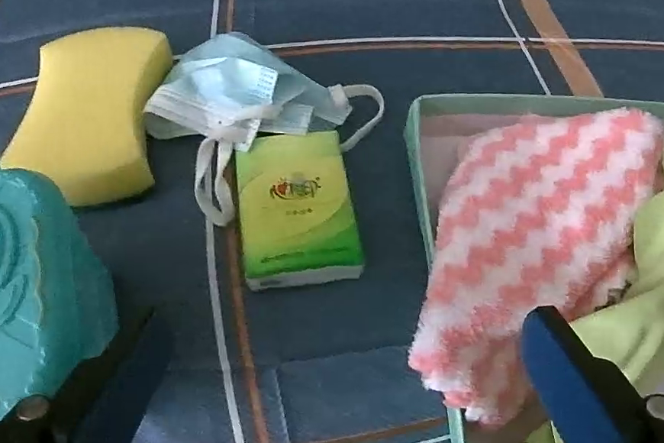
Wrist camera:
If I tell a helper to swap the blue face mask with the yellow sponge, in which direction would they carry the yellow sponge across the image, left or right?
right

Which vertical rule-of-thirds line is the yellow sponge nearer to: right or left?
left

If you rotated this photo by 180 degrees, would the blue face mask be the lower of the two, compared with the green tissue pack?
yes

